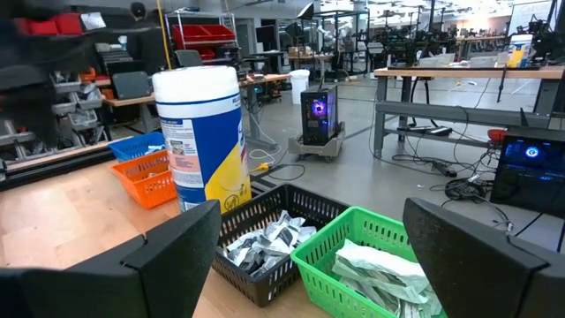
[INFO] remaining end effector advance to the orange bin @ (146, 182) (cm): 30
[INFO] jaw alignment to the green bin @ (372, 230) (cm; count right and up as positive): [9, -13]
[INFO] the orange bin @ (146, 182) lateral displacement from the jaws (cm; count right as positive): -22
[INFO] approach-axis distance from fingertips to the green bin @ (372, 230) (cm): 17
